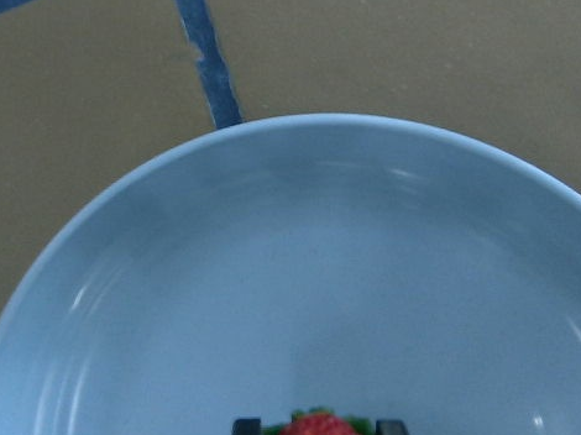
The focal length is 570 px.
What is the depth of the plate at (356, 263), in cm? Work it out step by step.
Physical size ≈ 8.3 cm
Edges: (313, 115), (313, 404)
Size in pixels = 404 - 115 = 289 px
Distance = focal length * physical size / size in pixels = 570 * 8.3 / 289 = 16.4 cm
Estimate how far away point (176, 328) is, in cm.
17.0
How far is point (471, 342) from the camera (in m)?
0.157
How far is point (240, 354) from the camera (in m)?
0.167
